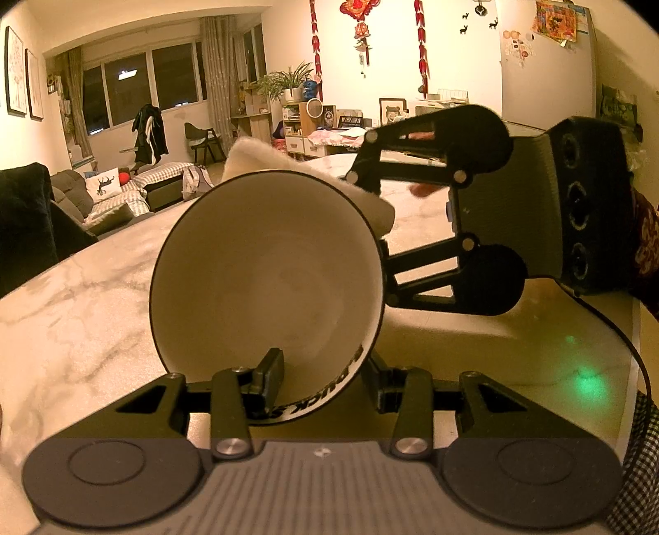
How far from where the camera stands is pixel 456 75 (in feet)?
7.295

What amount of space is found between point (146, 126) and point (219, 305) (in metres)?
4.719

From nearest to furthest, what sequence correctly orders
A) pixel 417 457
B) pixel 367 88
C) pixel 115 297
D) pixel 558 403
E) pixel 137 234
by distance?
pixel 417 457 → pixel 558 403 → pixel 115 297 → pixel 137 234 → pixel 367 88

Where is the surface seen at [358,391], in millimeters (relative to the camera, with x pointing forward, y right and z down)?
(185, 23, 65)

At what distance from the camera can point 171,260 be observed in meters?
0.145

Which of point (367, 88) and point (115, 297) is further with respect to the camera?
point (367, 88)

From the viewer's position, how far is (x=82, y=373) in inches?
7.73

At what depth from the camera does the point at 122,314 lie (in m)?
0.262

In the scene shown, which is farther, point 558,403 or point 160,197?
point 160,197

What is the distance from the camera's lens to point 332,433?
6.44 inches

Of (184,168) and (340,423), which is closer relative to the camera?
(340,423)

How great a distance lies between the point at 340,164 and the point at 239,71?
6.485 metres

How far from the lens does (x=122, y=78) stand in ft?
12.347

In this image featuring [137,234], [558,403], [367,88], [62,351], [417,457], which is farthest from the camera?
[367,88]

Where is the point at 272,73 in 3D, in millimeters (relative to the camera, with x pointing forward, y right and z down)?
(4095, -801, -3458)

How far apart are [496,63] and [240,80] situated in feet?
17.260

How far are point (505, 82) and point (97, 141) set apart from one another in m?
5.857

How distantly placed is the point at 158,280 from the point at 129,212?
4.236 ft

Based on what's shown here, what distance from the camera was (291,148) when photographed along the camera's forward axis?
14.045 ft

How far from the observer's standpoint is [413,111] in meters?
2.408

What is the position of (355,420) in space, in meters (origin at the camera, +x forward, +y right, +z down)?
(0.169, 0.020, 0.078)

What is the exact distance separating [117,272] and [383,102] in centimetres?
345.5

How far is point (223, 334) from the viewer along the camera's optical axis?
0.155 meters
